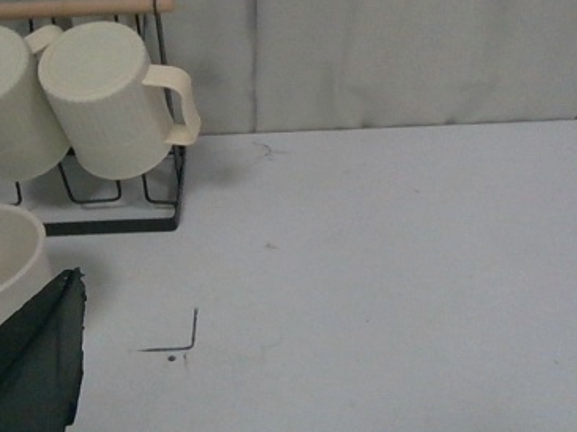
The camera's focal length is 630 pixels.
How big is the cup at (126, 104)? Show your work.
True size ≈ 11.5 cm
Opposite edges: (87, 24), (155, 163)
Apparent size = √((155 − 87)² + (163 − 24)²) = 155 px
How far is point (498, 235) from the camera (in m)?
0.505
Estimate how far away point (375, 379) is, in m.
0.391
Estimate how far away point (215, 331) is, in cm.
42.7
